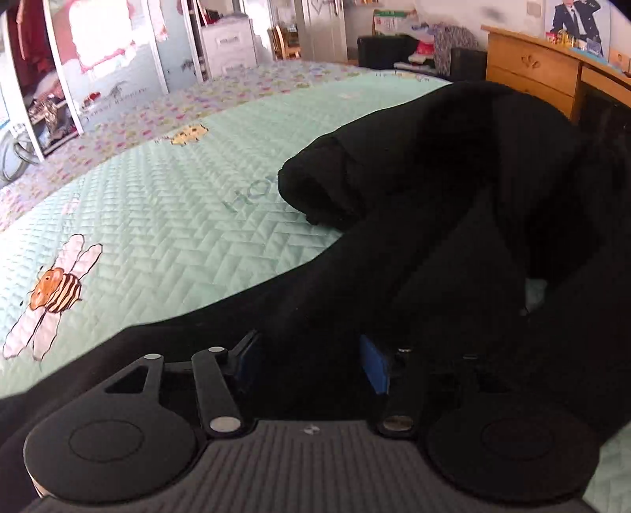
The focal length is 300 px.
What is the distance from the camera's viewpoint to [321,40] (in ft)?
6.34

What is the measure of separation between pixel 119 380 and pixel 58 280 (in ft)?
0.89

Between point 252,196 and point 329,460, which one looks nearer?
point 329,460

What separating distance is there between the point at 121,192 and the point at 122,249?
0.516 feet

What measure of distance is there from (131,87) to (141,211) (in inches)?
71.72

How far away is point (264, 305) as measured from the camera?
0.571 ft

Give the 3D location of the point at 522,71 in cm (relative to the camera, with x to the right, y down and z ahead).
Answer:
(79.8, -72.9, 68.2)

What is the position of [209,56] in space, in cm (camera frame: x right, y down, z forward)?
(-68.1, -142.4, 152.3)

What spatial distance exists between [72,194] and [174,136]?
0.771ft

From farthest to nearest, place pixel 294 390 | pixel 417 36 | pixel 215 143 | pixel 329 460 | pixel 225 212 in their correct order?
pixel 417 36
pixel 215 143
pixel 225 212
pixel 294 390
pixel 329 460

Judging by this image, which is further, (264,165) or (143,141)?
(143,141)

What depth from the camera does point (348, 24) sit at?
165.7 cm

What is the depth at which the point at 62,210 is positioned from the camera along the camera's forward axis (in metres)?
0.36

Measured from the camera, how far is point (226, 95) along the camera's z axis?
0.70 m

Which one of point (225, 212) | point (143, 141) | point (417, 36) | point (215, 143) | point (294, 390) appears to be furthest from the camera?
point (417, 36)

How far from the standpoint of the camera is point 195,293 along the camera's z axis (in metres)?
0.20

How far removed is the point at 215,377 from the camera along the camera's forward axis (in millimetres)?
81

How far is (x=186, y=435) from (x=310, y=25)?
2.89 meters

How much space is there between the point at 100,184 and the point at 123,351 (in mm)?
399

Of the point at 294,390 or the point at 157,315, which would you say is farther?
the point at 157,315

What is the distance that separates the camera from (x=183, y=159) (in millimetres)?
392

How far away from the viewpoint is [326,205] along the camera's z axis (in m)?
0.22

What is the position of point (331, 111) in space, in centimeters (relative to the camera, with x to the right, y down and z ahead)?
(3.9, -27.3, 46.3)
